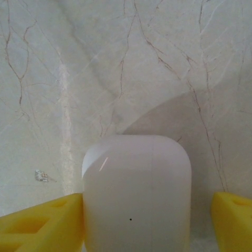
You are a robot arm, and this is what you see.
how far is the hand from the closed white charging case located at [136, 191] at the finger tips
2.0 centimeters

